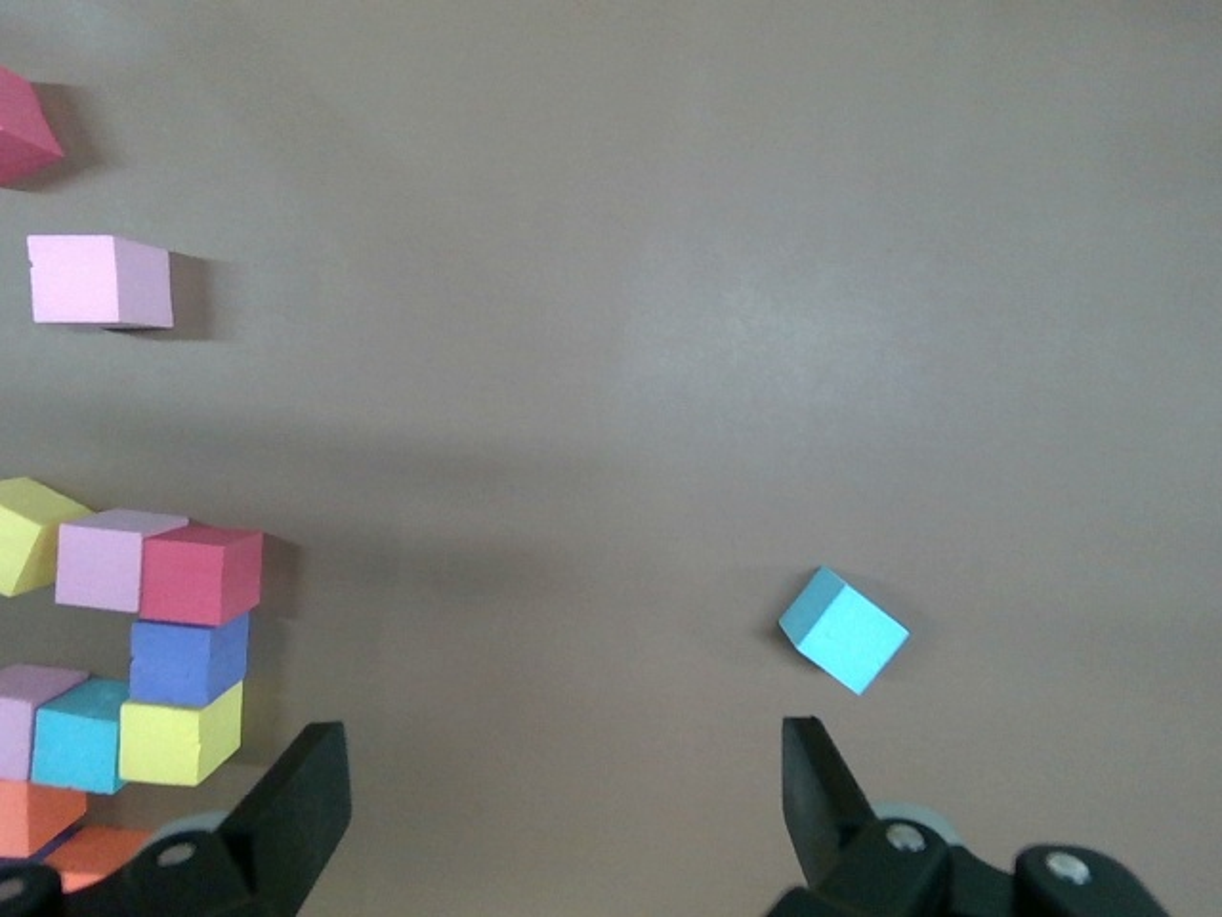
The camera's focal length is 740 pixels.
Suppose the photo is turned upside down. Does the yellow block at (172,746) end up nearer the bottom than the pink block at (100,545)?
no
Suppose the yellow block at (172,746) leans over sideways onto the light blue block at (833,625). Which side of the yellow block at (172,746) should be propped, left or right, camera's view?
right
Along the camera's left-right direction, which way would the yellow block at (172,746) have to move to get farther from the light blue block at (833,625): right or left?
left
If the screen darkens row by row starting at the top, which of the yellow block at (172,746) or the pink block at (100,545) goes dark first?
the pink block
